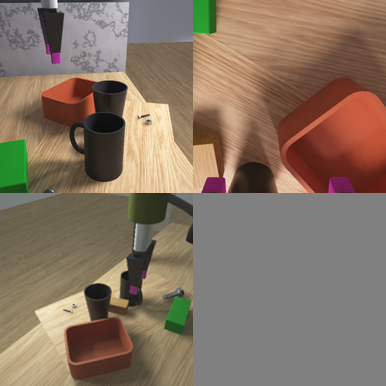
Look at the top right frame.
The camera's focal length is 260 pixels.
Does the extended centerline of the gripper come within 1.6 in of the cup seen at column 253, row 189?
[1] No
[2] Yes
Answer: [1] No
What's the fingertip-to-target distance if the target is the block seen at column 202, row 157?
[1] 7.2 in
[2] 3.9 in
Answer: [1] 7.2 in
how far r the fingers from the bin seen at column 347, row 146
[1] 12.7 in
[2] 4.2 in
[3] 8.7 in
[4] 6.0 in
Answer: [3] 8.7 in
